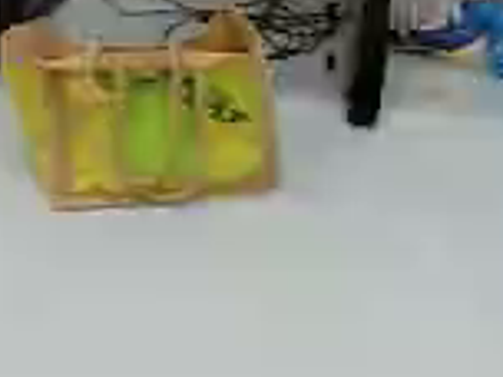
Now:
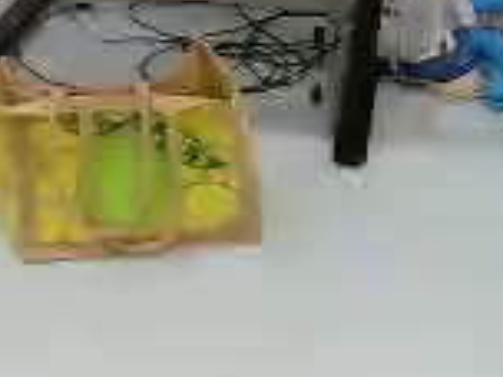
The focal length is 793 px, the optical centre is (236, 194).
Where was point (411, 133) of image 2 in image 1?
[421, 96]
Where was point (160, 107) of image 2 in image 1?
[189, 62]
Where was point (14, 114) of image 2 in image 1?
[53, 68]
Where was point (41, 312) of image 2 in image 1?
[77, 252]
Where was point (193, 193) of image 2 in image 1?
[218, 145]
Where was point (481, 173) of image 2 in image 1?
[486, 131]
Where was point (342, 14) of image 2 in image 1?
out of view
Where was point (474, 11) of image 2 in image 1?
out of view
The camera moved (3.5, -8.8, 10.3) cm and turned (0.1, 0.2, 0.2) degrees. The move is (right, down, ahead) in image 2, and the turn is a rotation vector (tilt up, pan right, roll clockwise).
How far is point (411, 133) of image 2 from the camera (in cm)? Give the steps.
In image 1: (421, 96)
Lens distortion: small
With the camera's turn undone = (421, 96) rotated by (-0.1, -0.2, -0.2) degrees = (418, 97)
Shift in y = 97 - 133 = -36 px
Pixels from centre = 97 - 194 = -97 px
Depth = (focal length * move down - pixels from centre * move ahead) / shift = (793 * (-8.8) - (-97) * 10.3) / (-36) = (-6978.4 - (-999.1)) / (-36) = -5979.3 / (-36) = 166.1 cm
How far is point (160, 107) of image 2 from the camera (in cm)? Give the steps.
In image 1: (189, 62)
Lens distortion: small
With the camera's turn undone = (189, 62) rotated by (-0.1, -0.2, -0.2) degrees = (186, 64)
Shift in y = 64 - 107 = -43 px
Pixels from centre = 64 - 194 = -130 px
Depth = (focal length * move down - pixels from centre * move ahead) / shift = (793 * (-8.8) - (-130) * 10.3) / (-43) = (-6978.4 - (-1339)) / (-43) = -5639.4 / (-43) = 131.1 cm
